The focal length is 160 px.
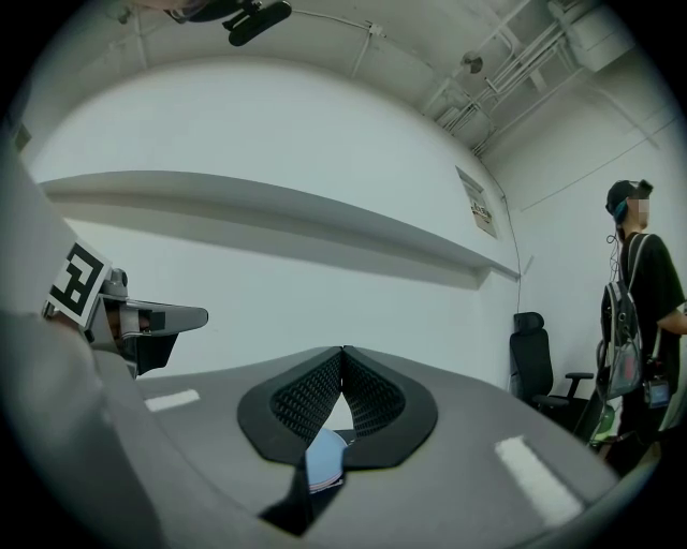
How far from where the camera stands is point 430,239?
0.638 metres

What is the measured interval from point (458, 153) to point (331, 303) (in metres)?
1.704

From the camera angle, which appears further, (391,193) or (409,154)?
(409,154)

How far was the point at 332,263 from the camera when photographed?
577 mm

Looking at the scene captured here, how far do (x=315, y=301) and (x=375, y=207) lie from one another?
368 millimetres

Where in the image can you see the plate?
(321, 463)

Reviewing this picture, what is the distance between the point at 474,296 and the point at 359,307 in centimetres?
83.3

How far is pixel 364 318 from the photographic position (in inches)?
22.26

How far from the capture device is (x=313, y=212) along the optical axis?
1.717ft

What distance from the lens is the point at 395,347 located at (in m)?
0.578

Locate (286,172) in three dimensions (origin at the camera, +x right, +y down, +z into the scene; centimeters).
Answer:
(-18.0, -28.4, 42.2)

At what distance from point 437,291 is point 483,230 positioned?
642 mm

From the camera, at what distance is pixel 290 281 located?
50.5 cm

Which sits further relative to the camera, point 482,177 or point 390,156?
point 482,177

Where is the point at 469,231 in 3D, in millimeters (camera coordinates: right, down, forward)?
(654, -194, 725)

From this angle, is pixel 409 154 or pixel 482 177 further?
pixel 482 177

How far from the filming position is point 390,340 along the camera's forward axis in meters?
0.579

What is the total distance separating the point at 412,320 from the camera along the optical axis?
0.641 m
